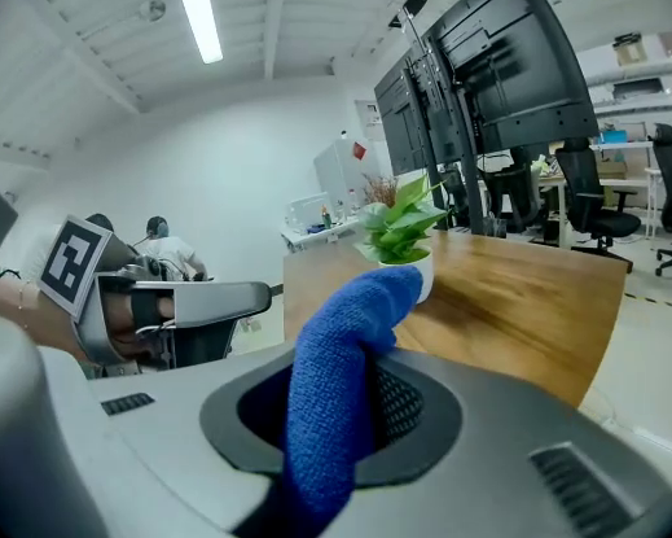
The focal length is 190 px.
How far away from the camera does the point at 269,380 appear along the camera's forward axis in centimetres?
7.0

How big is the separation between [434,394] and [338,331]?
1.74 inches

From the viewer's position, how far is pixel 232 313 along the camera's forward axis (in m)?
0.148

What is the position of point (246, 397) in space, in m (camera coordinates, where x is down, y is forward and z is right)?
(0.045, 0.060, -0.031)

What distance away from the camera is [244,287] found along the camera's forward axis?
0.513ft

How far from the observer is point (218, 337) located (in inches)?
6.49

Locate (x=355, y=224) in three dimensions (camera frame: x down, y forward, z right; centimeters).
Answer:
(-30.7, 133.3, 13.6)

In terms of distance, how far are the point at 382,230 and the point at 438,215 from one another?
0.091 metres

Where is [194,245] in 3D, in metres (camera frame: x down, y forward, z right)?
(-0.239, 2.008, -1.660)

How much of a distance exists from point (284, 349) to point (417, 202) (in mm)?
285

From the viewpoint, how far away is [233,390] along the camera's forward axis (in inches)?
2.32

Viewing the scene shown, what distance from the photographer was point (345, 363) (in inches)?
3.01

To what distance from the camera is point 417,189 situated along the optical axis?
285 millimetres

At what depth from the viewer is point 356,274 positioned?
0.538 metres

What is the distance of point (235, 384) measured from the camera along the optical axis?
0.062m
